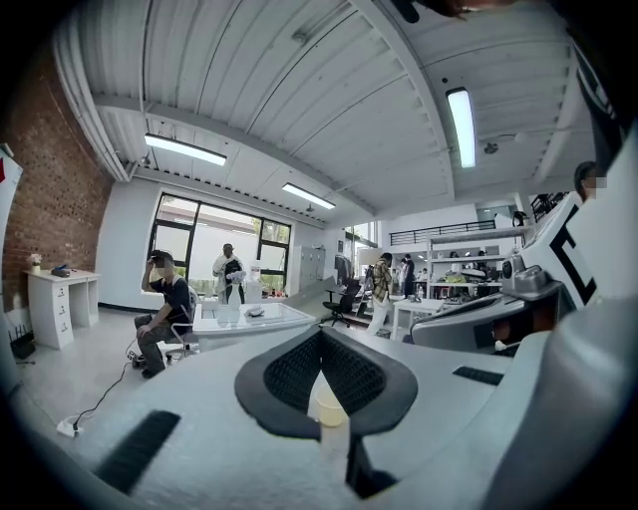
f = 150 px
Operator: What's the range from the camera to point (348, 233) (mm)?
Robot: 6125 millimeters
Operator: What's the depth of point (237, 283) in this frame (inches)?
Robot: 43.5 inches
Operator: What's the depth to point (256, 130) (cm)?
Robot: 158.2 centimeters
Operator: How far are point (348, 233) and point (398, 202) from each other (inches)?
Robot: 115.3 inches
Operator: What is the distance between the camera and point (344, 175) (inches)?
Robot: 100.0 inches
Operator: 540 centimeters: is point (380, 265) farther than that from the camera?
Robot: no
